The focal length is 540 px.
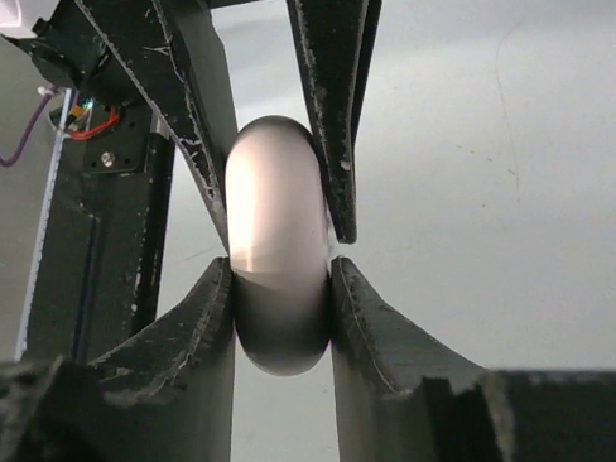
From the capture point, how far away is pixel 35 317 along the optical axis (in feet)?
1.705

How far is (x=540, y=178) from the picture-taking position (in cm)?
42.5

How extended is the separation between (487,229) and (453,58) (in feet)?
0.512

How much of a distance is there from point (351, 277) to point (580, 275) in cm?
33.3

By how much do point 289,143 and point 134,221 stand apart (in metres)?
0.420

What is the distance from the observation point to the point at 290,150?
0.132m

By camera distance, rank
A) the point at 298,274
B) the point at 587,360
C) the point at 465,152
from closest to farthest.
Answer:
the point at 298,274
the point at 587,360
the point at 465,152

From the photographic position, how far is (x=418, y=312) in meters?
0.425

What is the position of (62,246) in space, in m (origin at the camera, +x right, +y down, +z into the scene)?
(-0.245, 0.016, 0.533)

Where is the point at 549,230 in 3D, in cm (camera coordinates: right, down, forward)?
(18.1, -0.1, 41.4)

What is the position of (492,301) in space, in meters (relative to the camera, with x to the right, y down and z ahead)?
(0.137, 0.052, 0.412)

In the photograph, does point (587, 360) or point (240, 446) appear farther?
point (240, 446)

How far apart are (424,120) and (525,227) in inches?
4.80

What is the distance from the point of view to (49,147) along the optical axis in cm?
58.0

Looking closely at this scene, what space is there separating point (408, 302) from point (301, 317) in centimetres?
31.3

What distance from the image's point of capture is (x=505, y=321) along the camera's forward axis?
40.5cm

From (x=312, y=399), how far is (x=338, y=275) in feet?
1.070

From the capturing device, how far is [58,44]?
0.432m

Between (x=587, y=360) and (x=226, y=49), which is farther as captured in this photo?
(x=226, y=49)

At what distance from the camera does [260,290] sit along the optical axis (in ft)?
0.418

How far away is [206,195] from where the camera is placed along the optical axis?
14.5 centimetres

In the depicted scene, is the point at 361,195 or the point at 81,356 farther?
the point at 81,356

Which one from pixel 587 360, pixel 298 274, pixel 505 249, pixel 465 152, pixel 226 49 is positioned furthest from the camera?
pixel 226 49
